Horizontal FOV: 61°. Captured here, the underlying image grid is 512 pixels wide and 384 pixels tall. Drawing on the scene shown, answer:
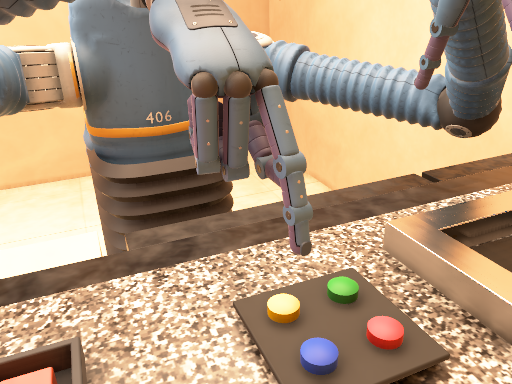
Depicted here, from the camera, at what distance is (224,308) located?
0.405 metres

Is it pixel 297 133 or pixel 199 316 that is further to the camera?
pixel 297 133

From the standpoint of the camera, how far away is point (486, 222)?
1.601 ft

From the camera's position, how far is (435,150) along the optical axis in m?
2.002

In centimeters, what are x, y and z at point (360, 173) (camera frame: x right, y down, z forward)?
(62.9, -11.1, 259.4)

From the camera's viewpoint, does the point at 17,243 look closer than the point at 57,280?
No

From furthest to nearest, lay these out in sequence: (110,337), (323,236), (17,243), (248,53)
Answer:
(17,243), (323,236), (110,337), (248,53)

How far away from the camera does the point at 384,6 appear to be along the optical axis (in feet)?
7.029

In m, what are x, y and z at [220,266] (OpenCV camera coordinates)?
(-0.039, 0.081, 0.470)

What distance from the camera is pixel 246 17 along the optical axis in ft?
10.926

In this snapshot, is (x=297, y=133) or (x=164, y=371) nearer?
(x=164, y=371)

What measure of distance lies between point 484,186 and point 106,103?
773 millimetres

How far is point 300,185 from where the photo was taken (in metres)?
0.271

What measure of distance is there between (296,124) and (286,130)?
3032 mm

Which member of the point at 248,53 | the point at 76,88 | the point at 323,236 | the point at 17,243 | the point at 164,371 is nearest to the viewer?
the point at 248,53

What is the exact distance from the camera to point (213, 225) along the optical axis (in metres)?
0.725

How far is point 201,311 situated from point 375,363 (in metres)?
0.163

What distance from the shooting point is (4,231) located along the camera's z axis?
252.3 cm

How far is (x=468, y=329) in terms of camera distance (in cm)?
37.1

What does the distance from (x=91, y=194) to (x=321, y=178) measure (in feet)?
5.269

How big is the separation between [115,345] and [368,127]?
226.2 centimetres

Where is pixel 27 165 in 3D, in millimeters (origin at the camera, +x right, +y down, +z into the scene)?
(-1647, -191, 3107)

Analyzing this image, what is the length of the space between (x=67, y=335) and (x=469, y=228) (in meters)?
0.424
